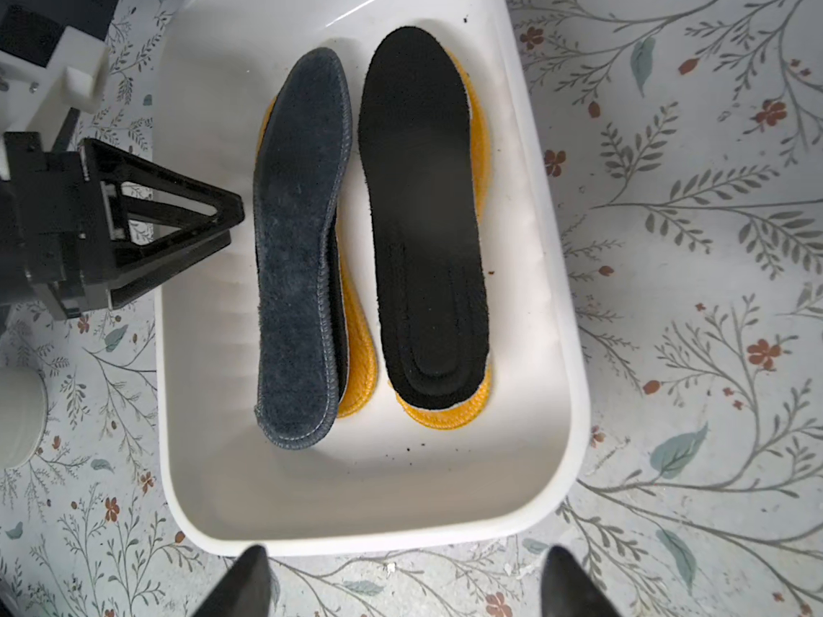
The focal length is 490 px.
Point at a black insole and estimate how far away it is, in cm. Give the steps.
Pixel: (414, 109)
Endpoints: (405, 27), (439, 409)
Span in the image = √((439 - 405)² + (409 - 27)²) = 384 px
Actual span ≈ 23.1 cm
Depth = focal length × actual span / span in the image = 490 × 23.1 / 384 = 29.5 cm
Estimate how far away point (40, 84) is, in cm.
24.5
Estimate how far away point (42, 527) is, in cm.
43.5
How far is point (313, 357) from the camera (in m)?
0.298
